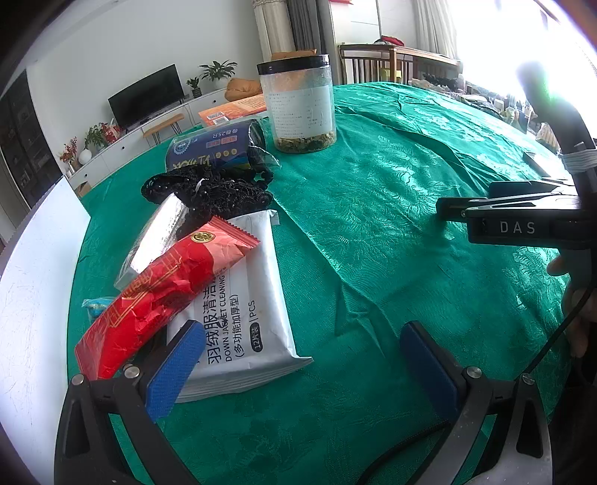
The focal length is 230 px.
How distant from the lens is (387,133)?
276 mm

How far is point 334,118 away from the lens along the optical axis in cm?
24.7

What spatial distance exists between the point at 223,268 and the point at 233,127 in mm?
167

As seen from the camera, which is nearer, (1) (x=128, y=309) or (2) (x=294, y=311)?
(1) (x=128, y=309)

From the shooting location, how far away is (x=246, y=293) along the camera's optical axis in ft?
0.396

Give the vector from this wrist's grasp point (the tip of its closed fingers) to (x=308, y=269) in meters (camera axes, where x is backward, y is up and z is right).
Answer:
(-0.018, 0.027, 0.005)

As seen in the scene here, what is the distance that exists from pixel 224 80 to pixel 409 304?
9.854ft

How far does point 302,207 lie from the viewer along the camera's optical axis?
0.190m

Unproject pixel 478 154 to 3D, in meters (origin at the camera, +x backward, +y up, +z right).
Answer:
(-0.231, 0.145, 0.251)

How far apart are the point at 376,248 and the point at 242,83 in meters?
2.261

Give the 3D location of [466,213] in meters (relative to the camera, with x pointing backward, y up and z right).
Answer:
(-0.105, 0.025, 0.094)

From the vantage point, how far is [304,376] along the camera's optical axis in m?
0.106

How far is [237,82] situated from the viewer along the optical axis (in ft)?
5.343

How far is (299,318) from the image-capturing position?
127 millimetres

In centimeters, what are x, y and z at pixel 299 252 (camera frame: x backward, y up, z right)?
(-15.9, 0.3, -0.2)

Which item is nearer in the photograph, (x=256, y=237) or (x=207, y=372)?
(x=207, y=372)

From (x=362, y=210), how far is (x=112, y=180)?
524mm

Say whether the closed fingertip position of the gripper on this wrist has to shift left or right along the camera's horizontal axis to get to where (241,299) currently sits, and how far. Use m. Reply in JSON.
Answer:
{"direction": "left", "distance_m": 0.032}

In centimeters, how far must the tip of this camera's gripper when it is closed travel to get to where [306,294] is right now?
1.4

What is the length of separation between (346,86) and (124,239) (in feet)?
2.286

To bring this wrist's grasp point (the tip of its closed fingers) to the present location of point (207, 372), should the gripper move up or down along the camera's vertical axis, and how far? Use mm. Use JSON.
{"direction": "down", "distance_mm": 23}

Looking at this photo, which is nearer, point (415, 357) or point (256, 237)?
point (415, 357)

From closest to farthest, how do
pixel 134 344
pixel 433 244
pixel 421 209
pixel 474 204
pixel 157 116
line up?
pixel 134 344 → pixel 474 204 → pixel 433 244 → pixel 421 209 → pixel 157 116

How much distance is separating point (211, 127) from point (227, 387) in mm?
255

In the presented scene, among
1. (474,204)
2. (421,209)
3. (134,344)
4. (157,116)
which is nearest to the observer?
(134,344)

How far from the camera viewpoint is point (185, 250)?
111 millimetres

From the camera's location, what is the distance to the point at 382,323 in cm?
11.8
